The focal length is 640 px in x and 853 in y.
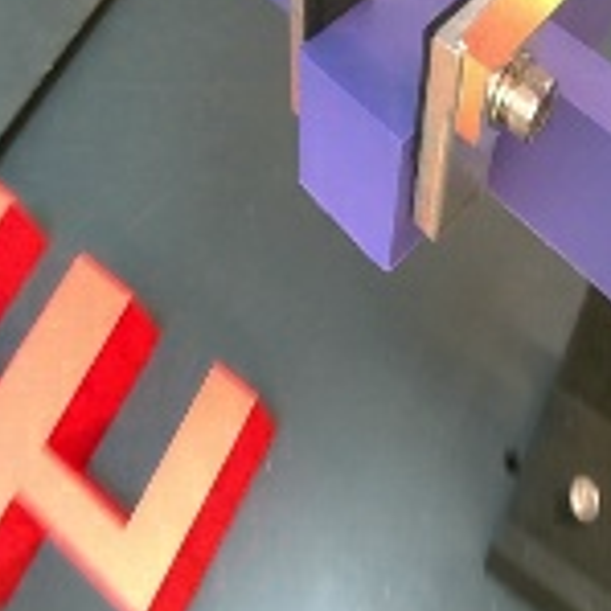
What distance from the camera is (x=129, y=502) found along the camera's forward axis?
263 mm

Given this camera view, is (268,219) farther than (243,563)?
Yes

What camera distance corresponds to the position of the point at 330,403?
26.0 cm

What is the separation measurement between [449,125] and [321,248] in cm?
16.3

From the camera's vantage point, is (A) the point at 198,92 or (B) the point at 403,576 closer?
(B) the point at 403,576

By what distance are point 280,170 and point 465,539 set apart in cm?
14.7

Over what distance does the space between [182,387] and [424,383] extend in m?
0.101

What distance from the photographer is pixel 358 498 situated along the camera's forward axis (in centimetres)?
24.6

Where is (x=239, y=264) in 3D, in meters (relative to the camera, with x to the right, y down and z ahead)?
(-0.029, -0.014, 0.288)

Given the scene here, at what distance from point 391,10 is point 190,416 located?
0.443 feet

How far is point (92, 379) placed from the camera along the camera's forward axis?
256 mm

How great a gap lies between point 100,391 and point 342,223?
145 millimetres

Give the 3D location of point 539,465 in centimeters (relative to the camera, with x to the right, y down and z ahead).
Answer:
(8.5, 4.3, 23.0)

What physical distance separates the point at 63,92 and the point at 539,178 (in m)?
0.273

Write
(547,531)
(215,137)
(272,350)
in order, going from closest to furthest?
(547,531), (272,350), (215,137)

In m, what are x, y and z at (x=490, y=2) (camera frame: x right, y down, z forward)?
(0.034, -0.043, 0.116)

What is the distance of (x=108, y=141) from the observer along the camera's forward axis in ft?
1.065

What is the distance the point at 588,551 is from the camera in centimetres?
21.8

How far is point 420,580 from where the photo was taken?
233mm

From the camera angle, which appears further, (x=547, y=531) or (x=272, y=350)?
(x=272, y=350)

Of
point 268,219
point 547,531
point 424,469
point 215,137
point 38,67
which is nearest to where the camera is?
point 547,531

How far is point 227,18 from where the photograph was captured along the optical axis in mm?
336

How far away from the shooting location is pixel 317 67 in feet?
0.459
